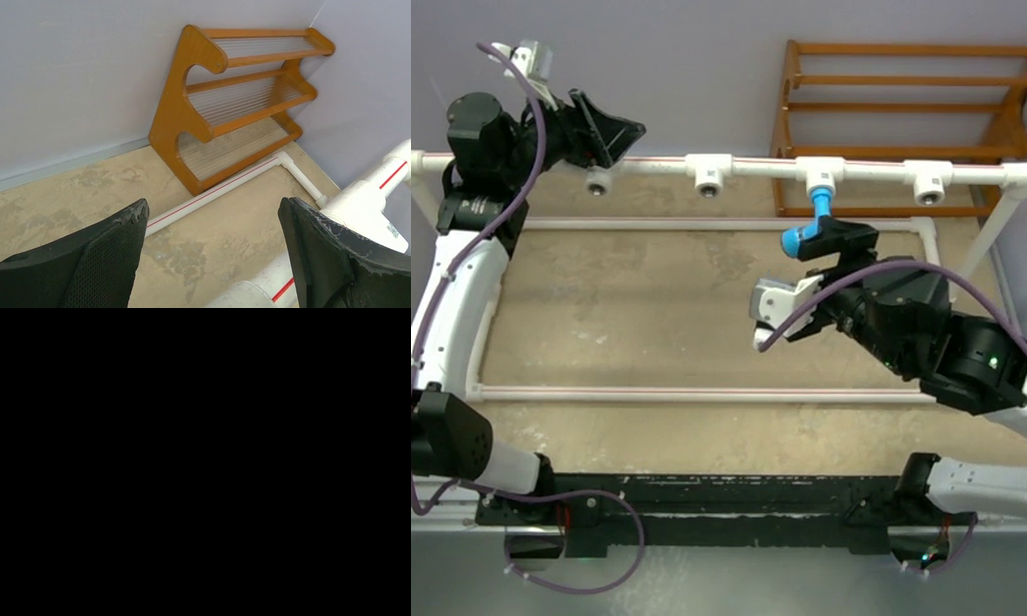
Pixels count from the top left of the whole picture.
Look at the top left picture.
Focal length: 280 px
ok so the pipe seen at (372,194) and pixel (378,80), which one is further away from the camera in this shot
It's pixel (378,80).
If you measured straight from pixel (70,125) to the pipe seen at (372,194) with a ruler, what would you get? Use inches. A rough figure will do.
roughly 19 inches
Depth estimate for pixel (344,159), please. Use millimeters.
Estimated at 843 millimeters.
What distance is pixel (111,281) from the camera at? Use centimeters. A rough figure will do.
I'd say 10 centimeters.
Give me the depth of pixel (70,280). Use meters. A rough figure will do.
Maybe 0.08 meters.
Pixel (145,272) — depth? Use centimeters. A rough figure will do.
Looks like 50 centimeters.
